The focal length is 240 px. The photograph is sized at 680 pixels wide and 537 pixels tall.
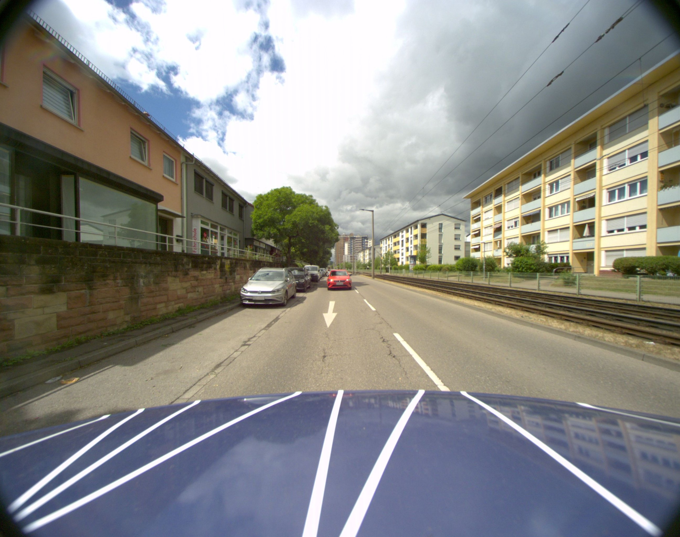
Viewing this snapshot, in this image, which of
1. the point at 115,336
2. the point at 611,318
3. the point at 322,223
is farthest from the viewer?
the point at 322,223

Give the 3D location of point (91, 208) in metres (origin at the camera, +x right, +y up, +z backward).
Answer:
(-8.28, 2.06, -7.93)

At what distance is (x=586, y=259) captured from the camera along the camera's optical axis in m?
23.2

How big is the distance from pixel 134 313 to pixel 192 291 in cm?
225

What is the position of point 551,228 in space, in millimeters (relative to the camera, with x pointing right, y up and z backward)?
(23151, 4666, -26273)

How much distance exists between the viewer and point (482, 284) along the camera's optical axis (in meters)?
21.0

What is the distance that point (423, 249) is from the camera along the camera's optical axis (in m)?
53.6

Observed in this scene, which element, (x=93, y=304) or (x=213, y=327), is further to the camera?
(x=213, y=327)

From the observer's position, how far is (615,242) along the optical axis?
1960 centimetres

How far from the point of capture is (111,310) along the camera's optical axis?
197 inches

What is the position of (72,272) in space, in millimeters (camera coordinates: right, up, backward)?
(-4799, -27, -4254)

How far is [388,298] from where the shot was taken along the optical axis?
39.5ft

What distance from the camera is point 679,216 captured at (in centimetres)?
1643

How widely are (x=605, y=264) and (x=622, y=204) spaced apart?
16.2 feet

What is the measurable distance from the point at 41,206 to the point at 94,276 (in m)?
4.97

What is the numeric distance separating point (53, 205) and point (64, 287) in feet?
17.1

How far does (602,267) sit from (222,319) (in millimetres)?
29496

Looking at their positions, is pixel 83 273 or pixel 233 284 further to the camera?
pixel 233 284

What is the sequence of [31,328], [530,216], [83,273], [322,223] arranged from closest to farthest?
1. [31,328]
2. [83,273]
3. [322,223]
4. [530,216]

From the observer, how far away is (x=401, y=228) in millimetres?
75047

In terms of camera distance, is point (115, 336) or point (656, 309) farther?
point (656, 309)

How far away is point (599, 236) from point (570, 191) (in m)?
5.86

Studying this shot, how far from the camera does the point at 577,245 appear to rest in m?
22.9
